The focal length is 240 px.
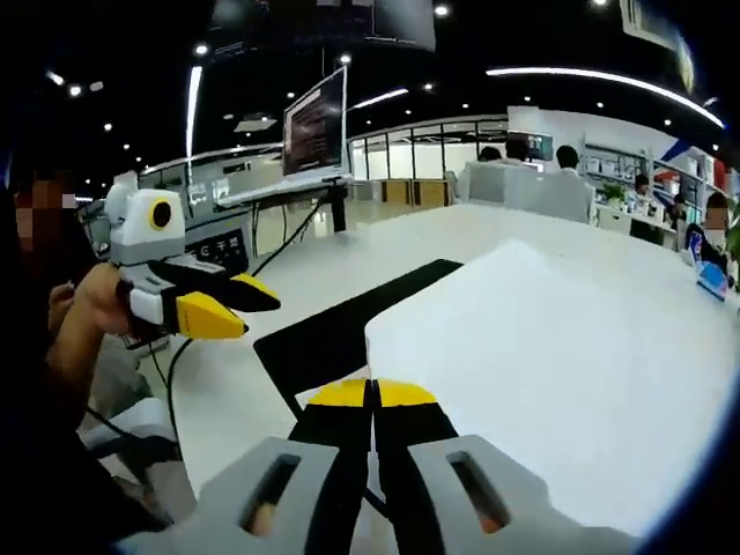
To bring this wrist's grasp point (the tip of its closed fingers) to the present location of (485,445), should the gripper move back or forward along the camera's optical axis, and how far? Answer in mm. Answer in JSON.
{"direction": "back", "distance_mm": 76}

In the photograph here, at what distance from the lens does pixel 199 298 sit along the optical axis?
12.6cm

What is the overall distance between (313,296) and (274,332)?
0.085 metres

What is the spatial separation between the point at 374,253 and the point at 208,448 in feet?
1.333

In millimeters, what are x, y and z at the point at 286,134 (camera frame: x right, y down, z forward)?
(-259, -425, 622)

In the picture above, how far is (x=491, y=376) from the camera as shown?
0.479 feet

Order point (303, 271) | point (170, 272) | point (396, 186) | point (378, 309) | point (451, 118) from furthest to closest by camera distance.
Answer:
point (396, 186) > point (451, 118) > point (303, 271) > point (378, 309) > point (170, 272)

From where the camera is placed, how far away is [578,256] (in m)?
0.375

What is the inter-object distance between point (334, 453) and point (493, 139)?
597.9 centimetres

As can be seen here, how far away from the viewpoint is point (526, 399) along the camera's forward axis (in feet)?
0.409

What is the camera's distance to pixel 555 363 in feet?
0.474

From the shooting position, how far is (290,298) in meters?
0.313

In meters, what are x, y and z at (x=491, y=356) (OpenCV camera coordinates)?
(0.091, 0.062, 0.159)

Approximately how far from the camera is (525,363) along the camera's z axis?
151 millimetres

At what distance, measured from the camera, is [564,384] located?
124 millimetres

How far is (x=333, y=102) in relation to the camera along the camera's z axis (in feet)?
1.341

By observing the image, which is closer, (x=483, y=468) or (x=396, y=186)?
(x=483, y=468)

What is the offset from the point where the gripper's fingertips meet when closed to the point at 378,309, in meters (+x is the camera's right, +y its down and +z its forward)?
(-0.003, -0.015, 0.146)

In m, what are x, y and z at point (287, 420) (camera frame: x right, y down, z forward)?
(-0.059, 0.102, 0.141)

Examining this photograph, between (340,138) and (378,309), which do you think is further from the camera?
(340,138)

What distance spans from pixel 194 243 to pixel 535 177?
1988 mm

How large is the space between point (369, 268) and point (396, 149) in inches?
234.71

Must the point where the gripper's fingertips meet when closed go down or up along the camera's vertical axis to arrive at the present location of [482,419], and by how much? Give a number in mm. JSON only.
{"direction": "down", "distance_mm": 35}

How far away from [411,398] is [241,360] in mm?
184

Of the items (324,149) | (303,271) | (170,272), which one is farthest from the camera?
(324,149)

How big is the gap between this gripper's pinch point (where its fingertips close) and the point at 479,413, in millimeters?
66

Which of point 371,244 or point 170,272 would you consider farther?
point 371,244
